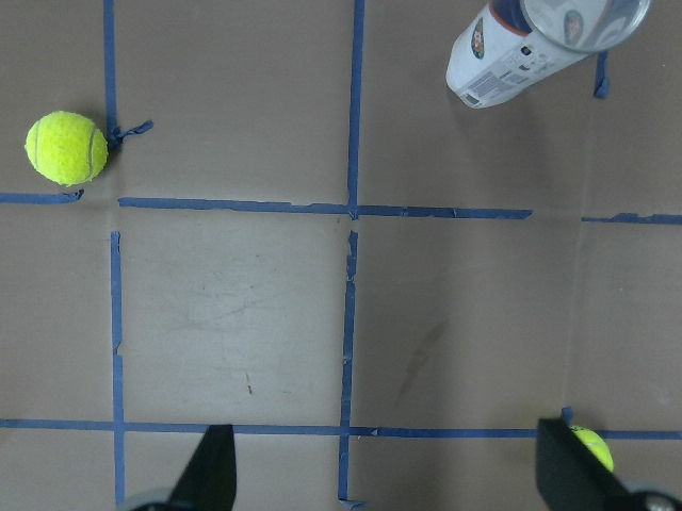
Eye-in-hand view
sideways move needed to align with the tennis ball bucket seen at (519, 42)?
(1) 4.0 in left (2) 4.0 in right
(2)
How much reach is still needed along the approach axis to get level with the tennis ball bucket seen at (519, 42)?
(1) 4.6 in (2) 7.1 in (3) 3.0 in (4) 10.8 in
(2)
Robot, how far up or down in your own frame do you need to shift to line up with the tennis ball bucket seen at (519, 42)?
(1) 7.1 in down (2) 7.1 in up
(2)
